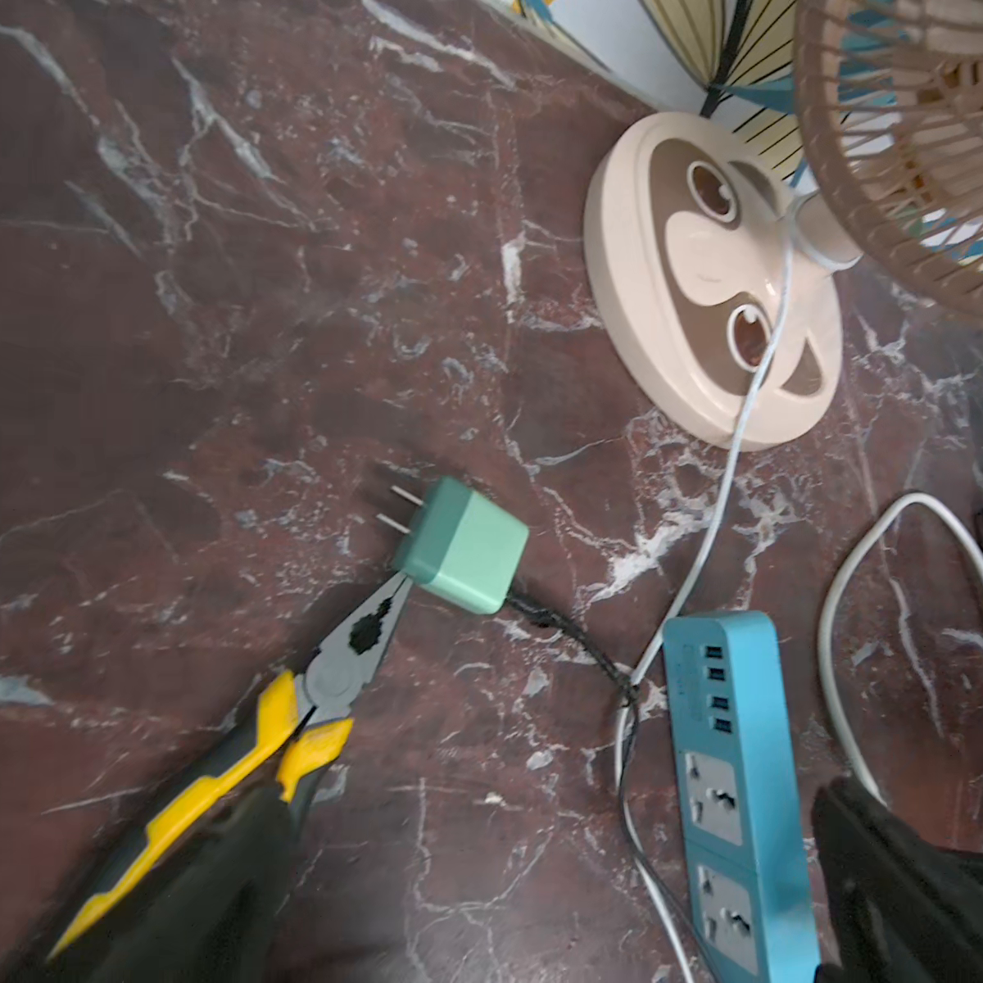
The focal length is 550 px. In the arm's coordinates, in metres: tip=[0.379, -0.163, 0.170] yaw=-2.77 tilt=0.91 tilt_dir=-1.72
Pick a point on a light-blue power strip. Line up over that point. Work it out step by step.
Light-blue power strip: pixel (745, 858)
Going straight down, the gripper lands at: (357, 726)
Error right in the picture ≈ 0.165 m
Error up in the picture ≈ -0.058 m
Picture right, in the arm's axes = (cos(yaw), sin(yaw)) = (cos(-2.77), sin(-2.77)) = (-0.932, -0.363)
Picture up, in the arm's axes = (-sin(yaw), cos(yaw)) = (0.363, -0.932)
Move = error right * picture right + error up * picture up = 0.165 * (-0.932, -0.363) + (-0.058) * (0.363, -0.932) = (-0.175, -0.006) m
New position = tip + move = (0.379, -0.163) + (-0.175, -0.006) = (0.204, -0.169) m
Distance to move = sqrt((-0.175)^2 + (-0.006)^2) = 0.175 m
Lined up before the move (within 0.02 m)? 0.175 >= 0.02, so no
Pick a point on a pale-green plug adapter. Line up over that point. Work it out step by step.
Pale-green plug adapter: pixel (462, 547)
Going straight down, the gripper lands at: (357, 726)
Error right in the picture ≈ 0.032 m
Error up in the picture ≈ 0.064 m
Picture right, in the arm's axes = (cos(yaw), sin(yaw)) = (cos(-2.77), sin(-2.77)) = (-0.932, -0.363)
Picture up, in the arm's axes = (-sin(yaw), cos(yaw)) = (0.363, -0.932)
Move = error right * picture right + error up * picture up = 0.032 * (-0.932, -0.363) + 0.064 * (0.363, -0.932) = (-0.007, -0.071) m
New position = tip + move = (0.379, -0.163) + (-0.007, -0.071) = (0.372, -0.234) m
Distance to move = sqrt((-0.007)^2 + (-0.071)^2) = 0.071 m
Lined up before the move (within 0.02 m)? 0.071 >= 0.02, so no
